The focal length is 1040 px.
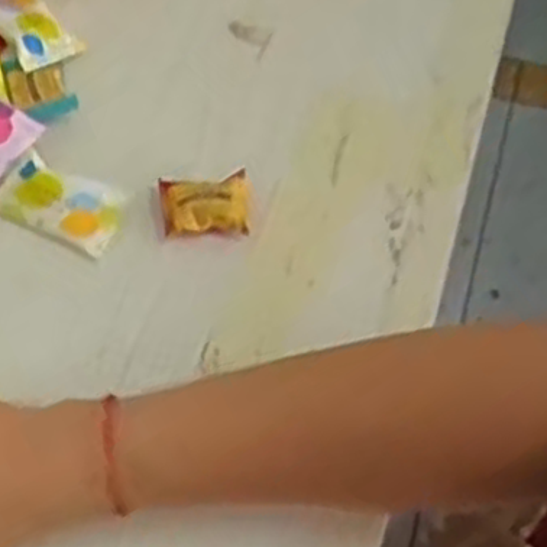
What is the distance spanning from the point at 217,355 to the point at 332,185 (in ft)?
0.369

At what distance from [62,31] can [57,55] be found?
0.017m

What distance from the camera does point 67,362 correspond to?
457mm

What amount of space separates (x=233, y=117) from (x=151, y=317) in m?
0.127

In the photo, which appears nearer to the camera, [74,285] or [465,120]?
[74,285]

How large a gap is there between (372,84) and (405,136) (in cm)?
4.3

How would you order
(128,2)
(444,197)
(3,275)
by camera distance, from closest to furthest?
(3,275) < (444,197) < (128,2)

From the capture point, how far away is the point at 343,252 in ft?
1.659

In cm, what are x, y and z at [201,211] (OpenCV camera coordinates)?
(-3.4, -2.9, 49.7)

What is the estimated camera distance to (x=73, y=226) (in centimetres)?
49.6

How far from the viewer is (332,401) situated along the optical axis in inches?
14.64

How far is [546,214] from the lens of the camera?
1.520 metres

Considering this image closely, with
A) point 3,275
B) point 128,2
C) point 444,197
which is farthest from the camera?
point 128,2

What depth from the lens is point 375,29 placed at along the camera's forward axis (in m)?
0.588

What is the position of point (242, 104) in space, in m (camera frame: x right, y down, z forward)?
(-0.017, -0.089, 0.554)

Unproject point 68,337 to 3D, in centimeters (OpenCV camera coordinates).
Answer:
(-9.3, 2.9, 46.5)

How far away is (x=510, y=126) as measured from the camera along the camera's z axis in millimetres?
1557

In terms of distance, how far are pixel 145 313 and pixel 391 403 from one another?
0.509ft

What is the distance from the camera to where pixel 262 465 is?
377 millimetres

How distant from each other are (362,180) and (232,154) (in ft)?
0.218

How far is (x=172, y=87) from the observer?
55.7 centimetres

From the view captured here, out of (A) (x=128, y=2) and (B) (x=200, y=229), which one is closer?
(B) (x=200, y=229)
